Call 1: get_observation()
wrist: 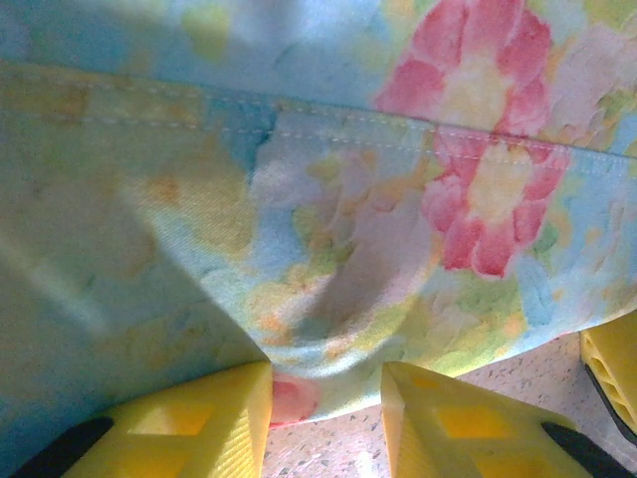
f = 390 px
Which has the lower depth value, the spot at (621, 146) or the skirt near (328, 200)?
skirt near (328, 200)
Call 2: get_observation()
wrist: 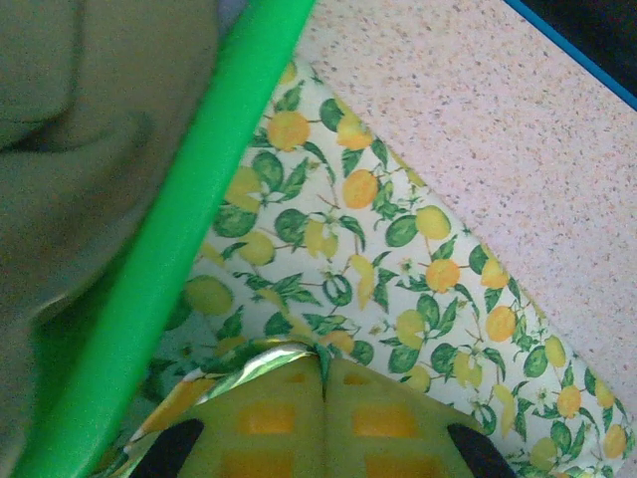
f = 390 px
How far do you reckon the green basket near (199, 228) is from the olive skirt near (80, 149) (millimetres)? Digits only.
55
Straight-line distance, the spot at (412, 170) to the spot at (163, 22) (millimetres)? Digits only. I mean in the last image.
157
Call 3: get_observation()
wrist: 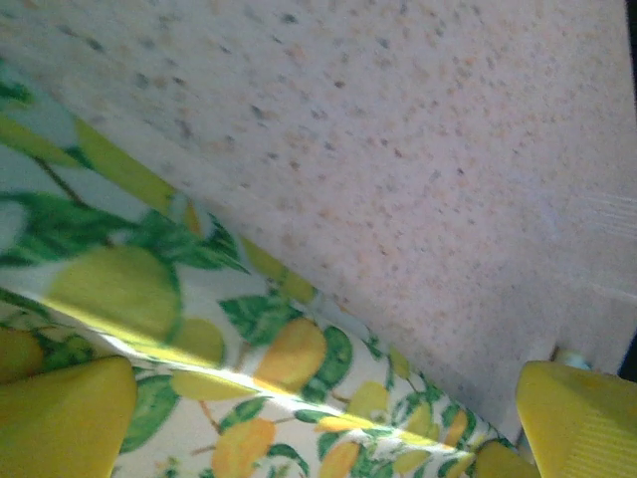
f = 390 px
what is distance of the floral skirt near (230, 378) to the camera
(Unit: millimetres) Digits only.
89
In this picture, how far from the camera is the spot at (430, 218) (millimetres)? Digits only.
164
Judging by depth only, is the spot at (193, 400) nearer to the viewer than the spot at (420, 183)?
yes
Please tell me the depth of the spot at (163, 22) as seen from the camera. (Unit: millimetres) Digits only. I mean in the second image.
150
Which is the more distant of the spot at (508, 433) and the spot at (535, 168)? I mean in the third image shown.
spot at (508, 433)
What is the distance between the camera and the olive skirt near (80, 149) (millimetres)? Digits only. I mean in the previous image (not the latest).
130
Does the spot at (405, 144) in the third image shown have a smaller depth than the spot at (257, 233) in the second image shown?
yes
